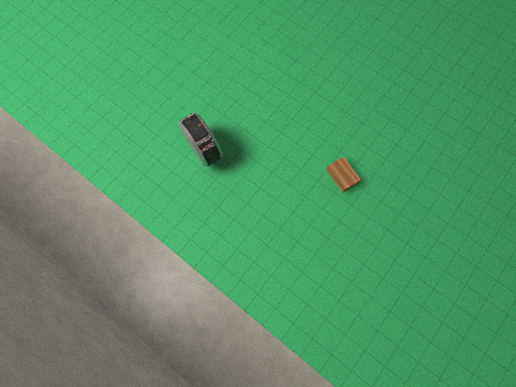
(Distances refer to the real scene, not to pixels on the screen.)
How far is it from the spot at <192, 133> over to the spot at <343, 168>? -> approx. 0.246 metres
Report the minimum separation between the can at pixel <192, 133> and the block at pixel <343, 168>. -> approx. 0.171 metres
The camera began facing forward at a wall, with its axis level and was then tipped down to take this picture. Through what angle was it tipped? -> approx. 72 degrees
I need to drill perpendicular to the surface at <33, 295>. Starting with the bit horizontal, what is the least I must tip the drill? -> approx. 0 degrees
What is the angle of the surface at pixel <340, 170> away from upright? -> approx. 90 degrees
